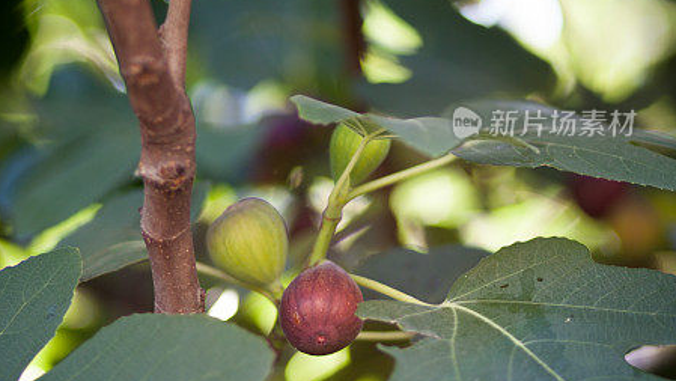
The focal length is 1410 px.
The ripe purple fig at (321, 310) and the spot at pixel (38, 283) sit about four inches from each other.
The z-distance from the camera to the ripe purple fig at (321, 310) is twenty-two inches.
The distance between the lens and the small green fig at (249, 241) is twenty-four inches.
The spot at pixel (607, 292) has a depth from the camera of twenty-two inches.
